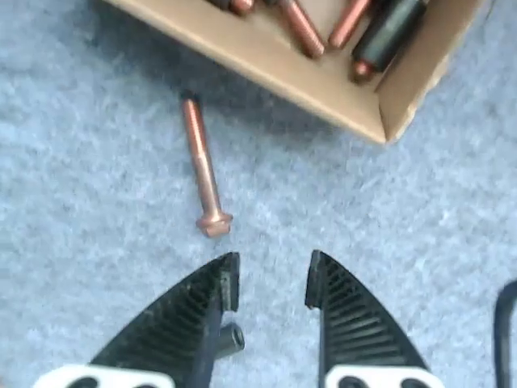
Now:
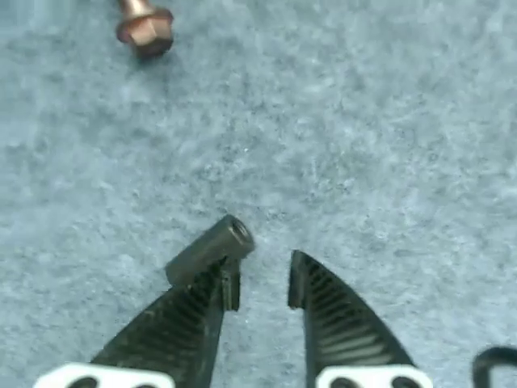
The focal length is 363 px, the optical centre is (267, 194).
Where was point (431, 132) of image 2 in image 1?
hidden
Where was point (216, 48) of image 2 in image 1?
[252, 234]
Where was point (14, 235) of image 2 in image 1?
[82, 302]
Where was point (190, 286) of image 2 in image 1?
on the gripper
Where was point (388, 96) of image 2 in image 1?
hidden
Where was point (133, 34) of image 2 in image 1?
[208, 230]
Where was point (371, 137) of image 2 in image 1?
hidden
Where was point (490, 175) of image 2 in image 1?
hidden
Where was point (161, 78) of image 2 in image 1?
[212, 241]
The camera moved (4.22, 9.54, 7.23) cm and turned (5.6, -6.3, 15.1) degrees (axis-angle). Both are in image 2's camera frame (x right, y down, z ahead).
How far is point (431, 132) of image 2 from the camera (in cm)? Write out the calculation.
Same point in image 1: hidden, so can't triangulate
Estimated depth ~ 13.9 cm
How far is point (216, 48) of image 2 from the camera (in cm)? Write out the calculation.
Same point in image 1: (252, 234)
Lens distortion: small
Corrected for the turn = (252, 234) rotated by (-5.6, 6.3, -15.1) degrees = (307, 268)
Shift in y = 268 - 48 = 220 px
Pixels from centre = 268 - 194 = 74 px
Depth = (focal length * move down - pixels from centre * move ahead) / shift = (363 * 9.54 - 74 * 7.23) / 220 = (3463.02 - 535.02) / 220 = 2928 / 220 = 13.3 cm
